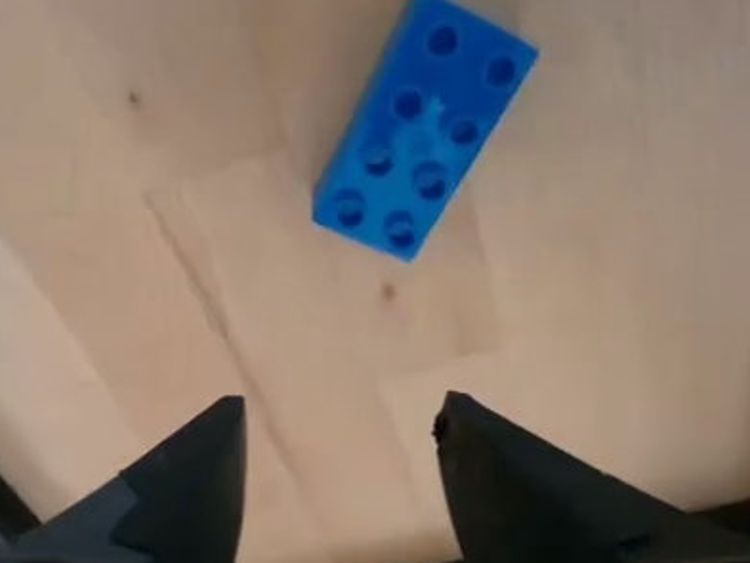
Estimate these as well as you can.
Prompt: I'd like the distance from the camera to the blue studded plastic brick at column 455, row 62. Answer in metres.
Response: approx. 0.153m

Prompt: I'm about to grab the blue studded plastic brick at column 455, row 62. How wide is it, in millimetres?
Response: approx. 34mm

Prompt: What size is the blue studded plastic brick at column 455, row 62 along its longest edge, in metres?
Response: approx. 0.066m

